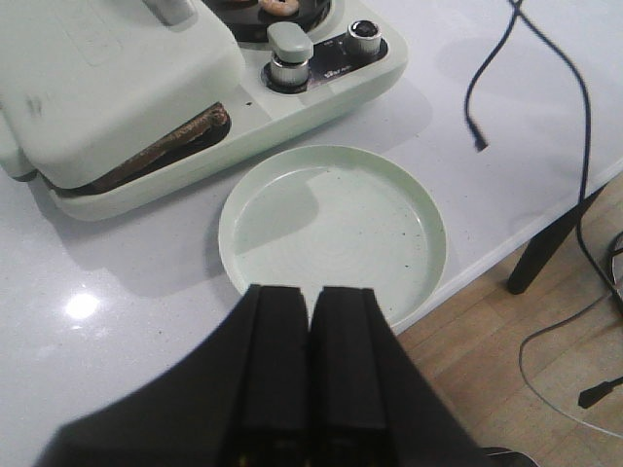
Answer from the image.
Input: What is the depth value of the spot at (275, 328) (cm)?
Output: Roughly 9.4 cm from the viewpoint.
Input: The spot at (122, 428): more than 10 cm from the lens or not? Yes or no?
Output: no
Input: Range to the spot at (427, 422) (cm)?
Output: It's roughly 7.0 cm from the lens.
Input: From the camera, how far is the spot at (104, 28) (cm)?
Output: I'd estimate 35.4 cm.
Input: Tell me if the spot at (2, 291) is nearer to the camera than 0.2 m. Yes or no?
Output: no
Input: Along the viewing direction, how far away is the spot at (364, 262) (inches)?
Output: The depth is 15.2 in.
